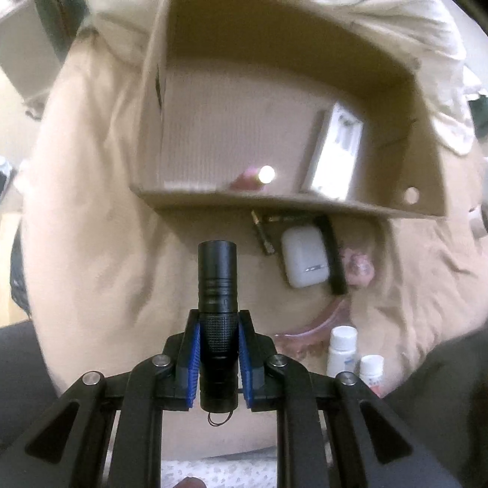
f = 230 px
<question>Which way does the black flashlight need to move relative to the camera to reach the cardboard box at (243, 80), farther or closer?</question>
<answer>farther</answer>
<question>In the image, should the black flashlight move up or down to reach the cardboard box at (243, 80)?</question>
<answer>up</answer>
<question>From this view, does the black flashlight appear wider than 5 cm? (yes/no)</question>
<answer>No.</answer>
